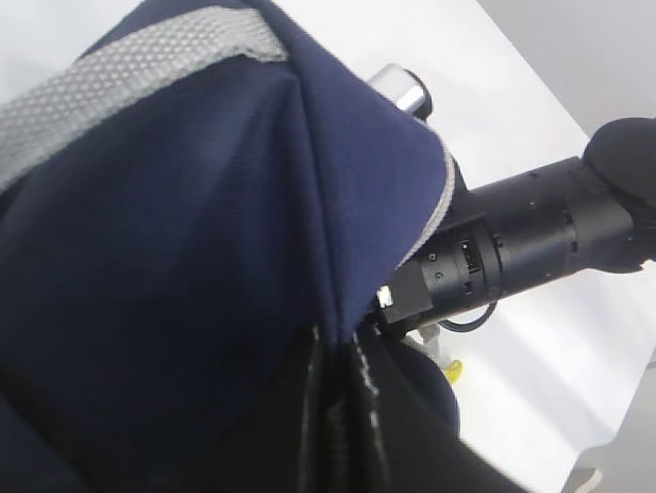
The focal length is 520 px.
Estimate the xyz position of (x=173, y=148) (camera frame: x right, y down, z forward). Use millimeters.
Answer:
(-34, -22, 116)

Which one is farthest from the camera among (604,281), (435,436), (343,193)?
(604,281)

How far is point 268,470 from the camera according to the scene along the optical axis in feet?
0.220

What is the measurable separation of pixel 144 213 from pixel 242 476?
0.232ft

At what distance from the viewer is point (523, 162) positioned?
66.2 centimetres

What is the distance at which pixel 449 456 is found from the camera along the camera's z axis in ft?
0.232

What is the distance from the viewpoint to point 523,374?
1.602 ft

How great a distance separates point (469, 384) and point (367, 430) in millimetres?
400

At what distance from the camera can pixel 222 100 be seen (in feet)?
0.375

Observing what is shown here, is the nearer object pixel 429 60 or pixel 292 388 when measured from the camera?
pixel 292 388

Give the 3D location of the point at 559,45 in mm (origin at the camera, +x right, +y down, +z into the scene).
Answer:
(322, -279, 725)

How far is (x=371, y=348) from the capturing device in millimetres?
104

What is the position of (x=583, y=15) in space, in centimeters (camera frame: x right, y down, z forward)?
(33.6, -30.4, 68.6)

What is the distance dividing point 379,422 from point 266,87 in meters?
0.073

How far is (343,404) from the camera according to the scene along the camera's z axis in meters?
0.098

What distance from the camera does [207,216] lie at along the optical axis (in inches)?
4.65

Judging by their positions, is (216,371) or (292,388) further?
(216,371)

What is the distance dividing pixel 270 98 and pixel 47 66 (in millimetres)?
342

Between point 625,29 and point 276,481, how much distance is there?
0.781 m

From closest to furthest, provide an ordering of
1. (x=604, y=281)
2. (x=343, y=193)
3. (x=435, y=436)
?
(x=435, y=436), (x=343, y=193), (x=604, y=281)

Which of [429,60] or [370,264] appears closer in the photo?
[370,264]

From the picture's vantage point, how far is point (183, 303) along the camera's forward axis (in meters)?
0.123
